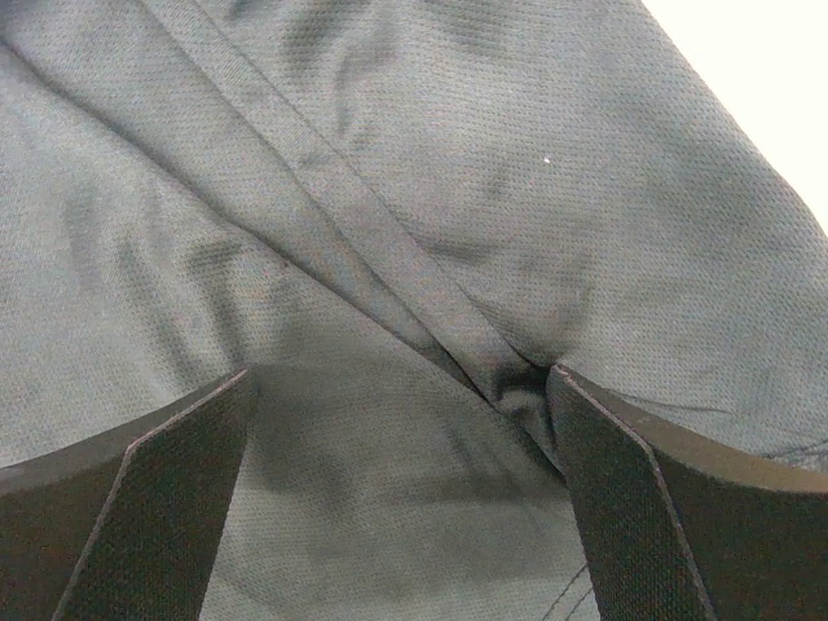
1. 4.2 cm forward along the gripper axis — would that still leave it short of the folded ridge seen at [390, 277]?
no
